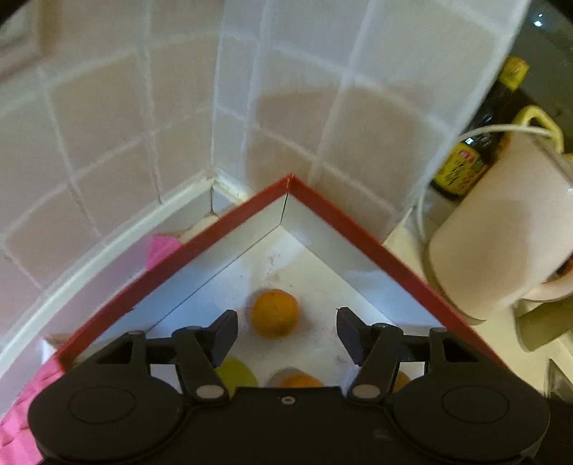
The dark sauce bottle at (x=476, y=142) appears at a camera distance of 11.4in.
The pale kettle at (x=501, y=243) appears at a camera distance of 8.6in.
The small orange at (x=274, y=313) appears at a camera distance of 7.3in.
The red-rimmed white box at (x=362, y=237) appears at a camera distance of 7.6in.
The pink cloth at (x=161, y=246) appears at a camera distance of 9.6in.
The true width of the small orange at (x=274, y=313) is 1.6in.
